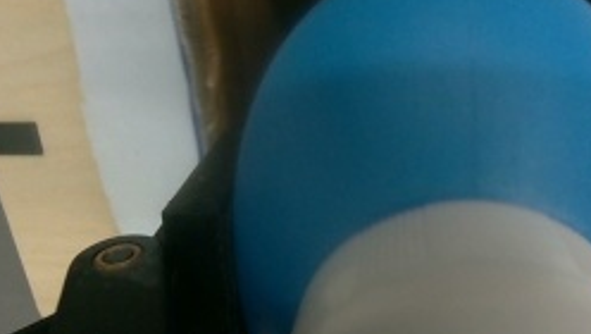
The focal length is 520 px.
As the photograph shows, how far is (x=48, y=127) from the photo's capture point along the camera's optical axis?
32.9cm

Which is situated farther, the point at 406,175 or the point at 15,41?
the point at 15,41

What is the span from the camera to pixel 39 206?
0.355m

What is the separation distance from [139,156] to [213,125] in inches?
9.31

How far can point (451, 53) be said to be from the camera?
6.5 cm

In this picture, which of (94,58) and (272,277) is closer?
(272,277)

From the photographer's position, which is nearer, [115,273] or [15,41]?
[115,273]

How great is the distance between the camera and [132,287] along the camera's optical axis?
0.068 m

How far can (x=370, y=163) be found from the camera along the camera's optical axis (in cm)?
6.6

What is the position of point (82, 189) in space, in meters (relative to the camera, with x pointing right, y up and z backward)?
(-0.131, -0.013, -0.344)

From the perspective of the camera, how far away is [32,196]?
0.353m

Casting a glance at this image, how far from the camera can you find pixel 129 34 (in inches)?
11.38

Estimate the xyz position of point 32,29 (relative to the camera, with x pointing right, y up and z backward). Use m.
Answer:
(-0.146, 0.077, -0.303)

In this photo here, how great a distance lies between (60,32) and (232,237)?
266mm

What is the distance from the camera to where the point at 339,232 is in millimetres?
68

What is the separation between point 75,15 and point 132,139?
7.5 cm

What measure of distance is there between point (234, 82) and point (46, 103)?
0.828 ft
